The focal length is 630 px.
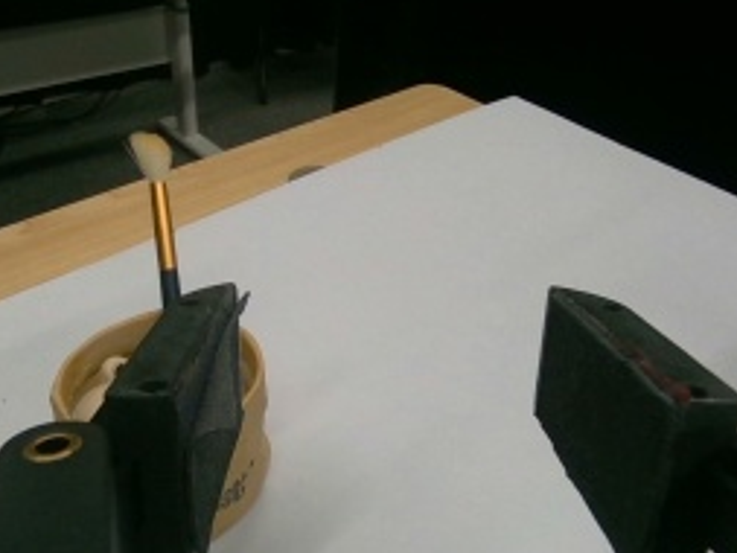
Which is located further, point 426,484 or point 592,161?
point 592,161

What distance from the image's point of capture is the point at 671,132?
0.96m

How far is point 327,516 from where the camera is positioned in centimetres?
27.7

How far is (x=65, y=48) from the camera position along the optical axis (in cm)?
154.6

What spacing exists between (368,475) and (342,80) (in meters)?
1.45

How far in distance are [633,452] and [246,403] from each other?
0.17m

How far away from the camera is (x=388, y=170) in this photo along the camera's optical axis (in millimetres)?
520

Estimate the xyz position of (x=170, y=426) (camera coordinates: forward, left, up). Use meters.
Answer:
(0.069, 0.022, -0.017)

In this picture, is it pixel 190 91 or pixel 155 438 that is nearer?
pixel 155 438

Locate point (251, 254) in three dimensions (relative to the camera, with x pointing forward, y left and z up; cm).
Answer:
(41.7, 7.8, 1.4)

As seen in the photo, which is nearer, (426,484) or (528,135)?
(426,484)

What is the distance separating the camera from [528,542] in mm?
280

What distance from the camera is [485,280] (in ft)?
1.40

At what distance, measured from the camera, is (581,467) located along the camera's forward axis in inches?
3.61

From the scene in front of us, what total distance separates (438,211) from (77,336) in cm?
27.1

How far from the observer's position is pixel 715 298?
1.434 feet

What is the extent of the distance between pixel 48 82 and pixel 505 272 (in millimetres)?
1534

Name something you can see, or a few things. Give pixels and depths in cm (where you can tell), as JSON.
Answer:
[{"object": "cup", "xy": [251, 443]}, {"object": "brush", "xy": [158, 216], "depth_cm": 24.8}]
